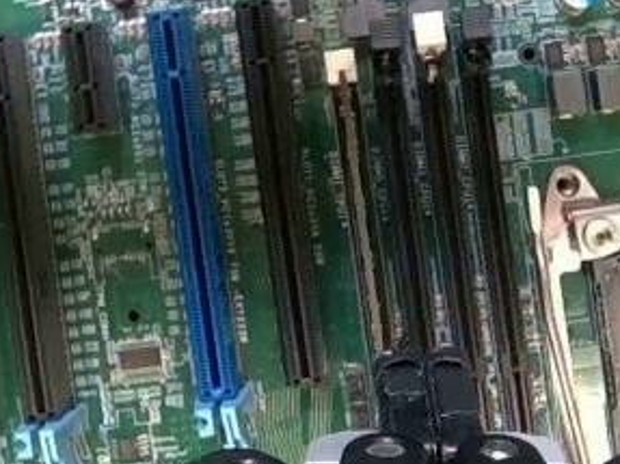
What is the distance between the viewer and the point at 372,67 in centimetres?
19.4

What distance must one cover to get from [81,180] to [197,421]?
0.212ft

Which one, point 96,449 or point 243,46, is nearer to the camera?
point 243,46

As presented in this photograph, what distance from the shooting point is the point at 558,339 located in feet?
0.67

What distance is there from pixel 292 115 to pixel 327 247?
0.03 metres

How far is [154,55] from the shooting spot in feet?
0.64

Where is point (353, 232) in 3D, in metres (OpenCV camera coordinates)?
(0.010, 0.000, 0.203)

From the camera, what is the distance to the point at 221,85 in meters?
0.20

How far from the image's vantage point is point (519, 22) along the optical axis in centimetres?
19.8

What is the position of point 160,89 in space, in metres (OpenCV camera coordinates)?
(-0.034, -0.033, 0.195)

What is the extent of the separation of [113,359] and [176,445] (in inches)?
1.01

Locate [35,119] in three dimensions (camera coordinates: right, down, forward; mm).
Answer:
(-66, -27, 207)

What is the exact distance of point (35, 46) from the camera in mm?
205

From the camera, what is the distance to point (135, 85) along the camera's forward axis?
205 millimetres

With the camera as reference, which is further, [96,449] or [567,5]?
[96,449]

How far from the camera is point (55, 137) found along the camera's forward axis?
0.21 meters

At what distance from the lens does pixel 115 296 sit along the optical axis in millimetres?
210

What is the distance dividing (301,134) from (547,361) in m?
0.08

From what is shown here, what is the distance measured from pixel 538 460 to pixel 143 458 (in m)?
0.12

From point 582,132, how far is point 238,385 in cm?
10.1
